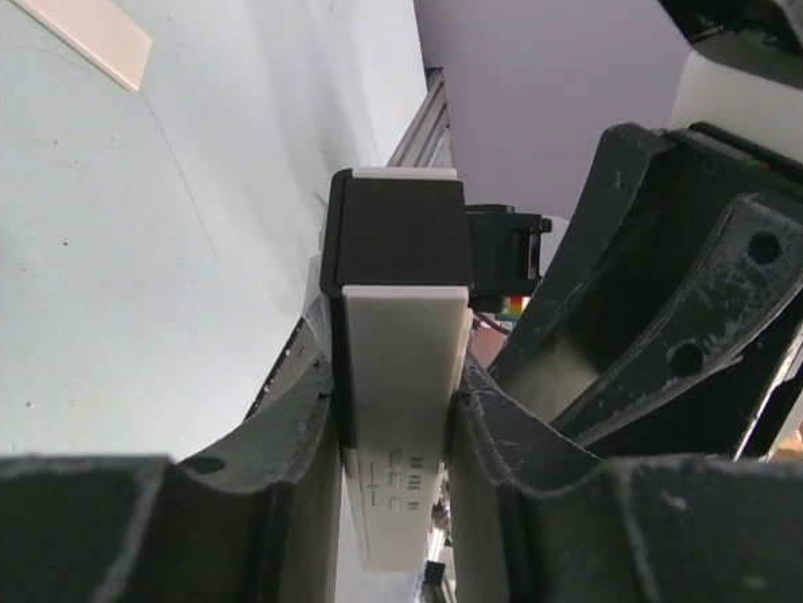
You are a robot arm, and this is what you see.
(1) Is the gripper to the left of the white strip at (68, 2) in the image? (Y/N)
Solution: N
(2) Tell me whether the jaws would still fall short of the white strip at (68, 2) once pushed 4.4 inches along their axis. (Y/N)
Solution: Y
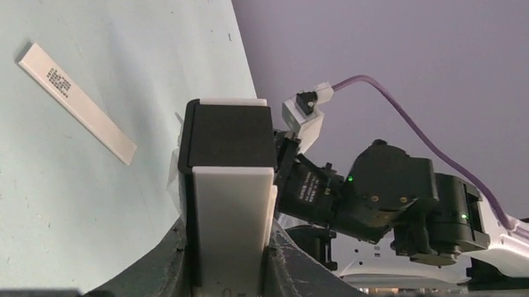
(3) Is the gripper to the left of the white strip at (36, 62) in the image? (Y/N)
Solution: N
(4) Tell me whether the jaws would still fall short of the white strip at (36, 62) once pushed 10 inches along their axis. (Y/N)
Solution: N
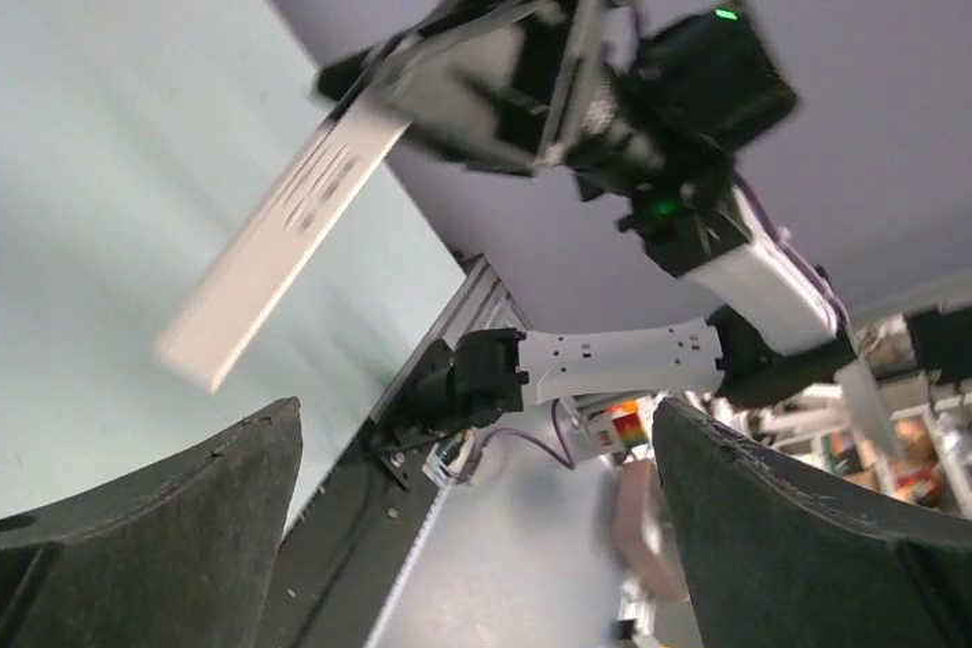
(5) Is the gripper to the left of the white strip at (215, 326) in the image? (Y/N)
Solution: N
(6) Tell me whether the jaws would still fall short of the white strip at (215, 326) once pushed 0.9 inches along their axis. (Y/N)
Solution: Y
